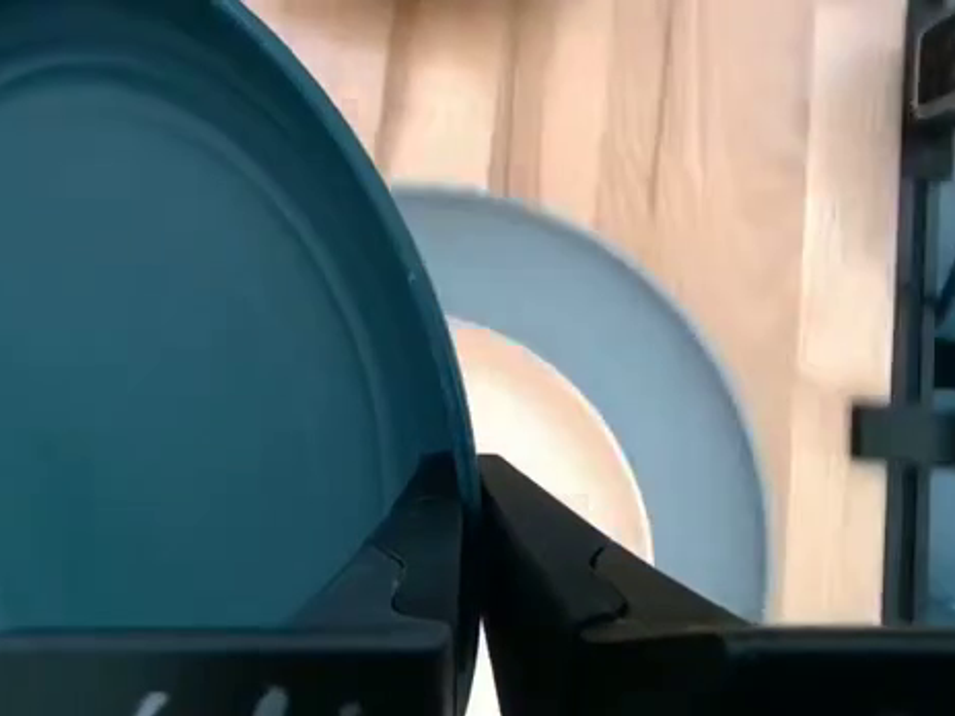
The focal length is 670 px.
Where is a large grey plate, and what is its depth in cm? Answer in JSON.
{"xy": [529, 278], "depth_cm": 27.5}
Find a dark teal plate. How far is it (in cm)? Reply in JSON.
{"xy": [99, 400], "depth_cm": 13.8}
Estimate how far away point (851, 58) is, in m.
0.308
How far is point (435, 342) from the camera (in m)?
0.099
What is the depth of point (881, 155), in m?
0.304
